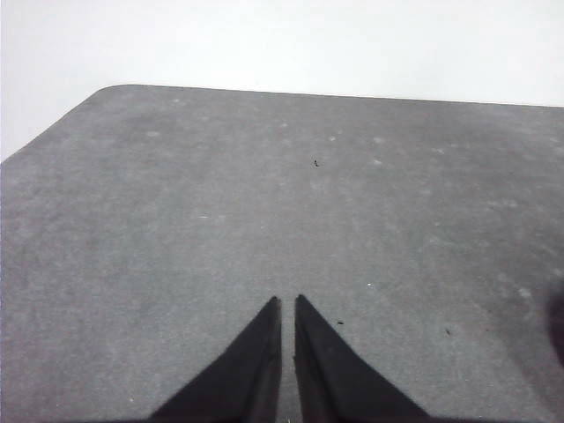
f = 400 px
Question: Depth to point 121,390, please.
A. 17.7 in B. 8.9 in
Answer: B

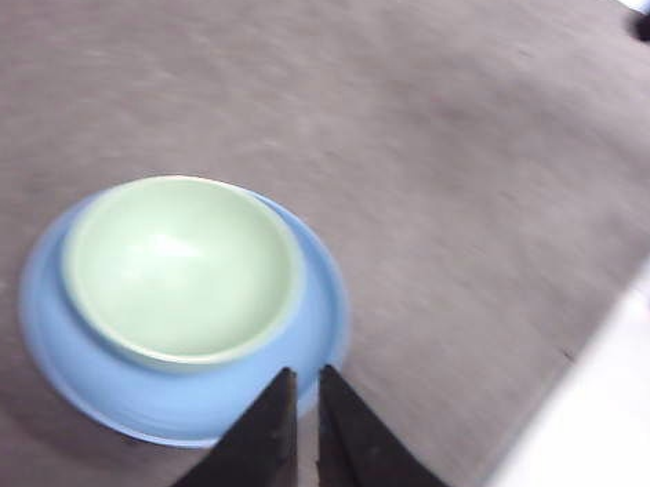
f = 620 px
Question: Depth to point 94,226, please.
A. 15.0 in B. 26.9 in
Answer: A

